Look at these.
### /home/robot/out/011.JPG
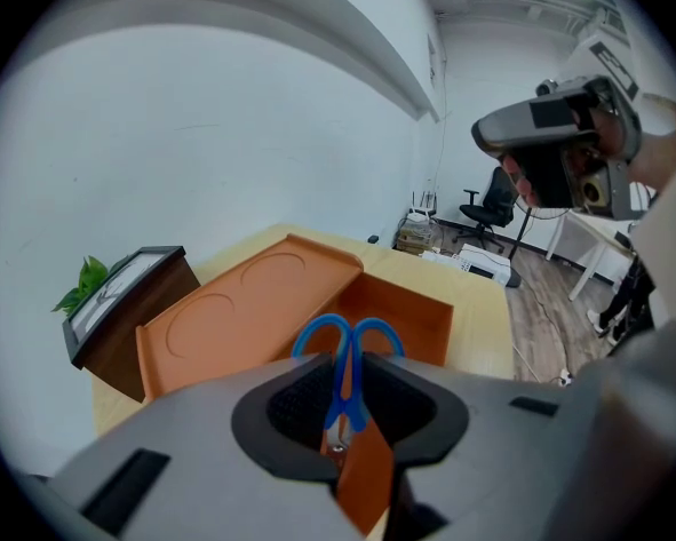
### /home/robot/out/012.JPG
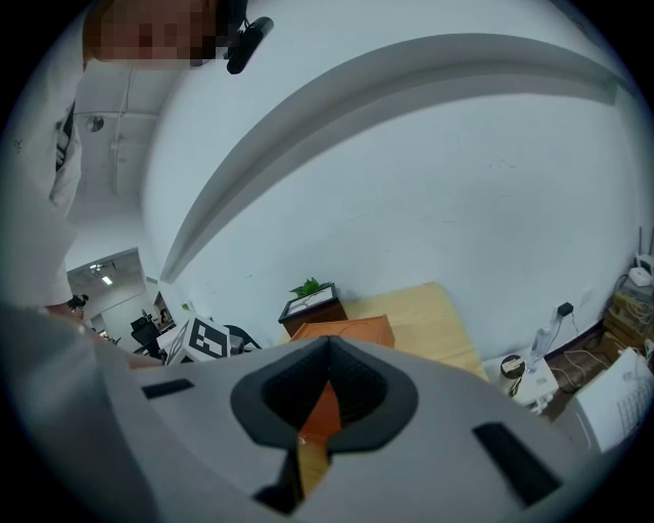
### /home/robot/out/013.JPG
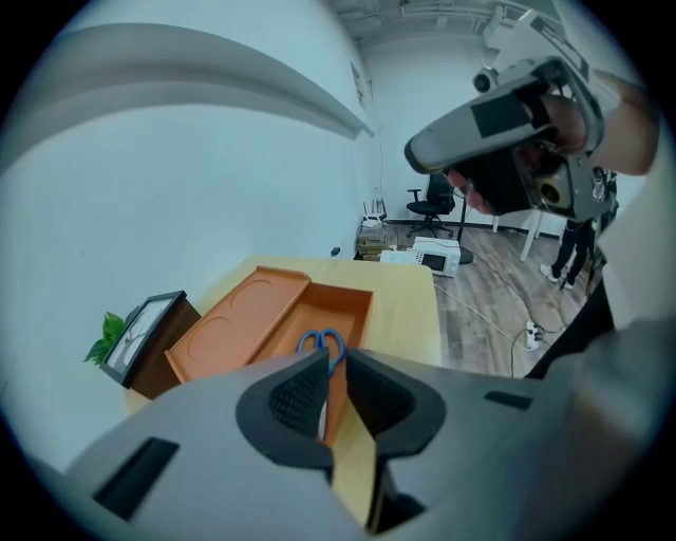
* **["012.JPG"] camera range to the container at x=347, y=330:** 35cm.
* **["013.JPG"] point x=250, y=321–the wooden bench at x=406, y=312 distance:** 27cm.
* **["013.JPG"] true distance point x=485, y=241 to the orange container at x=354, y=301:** 263cm.
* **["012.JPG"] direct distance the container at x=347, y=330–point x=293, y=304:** 28cm.
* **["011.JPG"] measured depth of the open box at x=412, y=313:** 20cm.
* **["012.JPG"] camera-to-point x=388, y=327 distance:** 33cm.
